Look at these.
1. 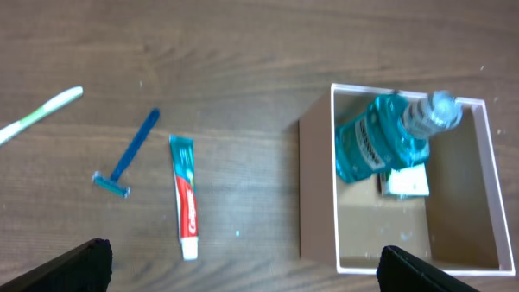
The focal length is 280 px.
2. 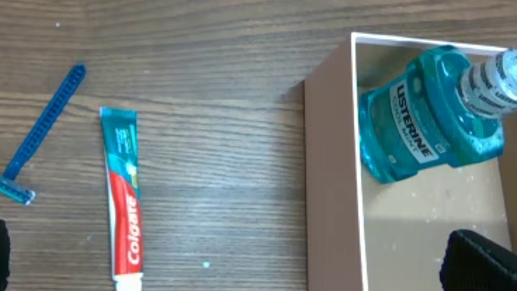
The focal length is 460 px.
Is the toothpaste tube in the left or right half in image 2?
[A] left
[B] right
A
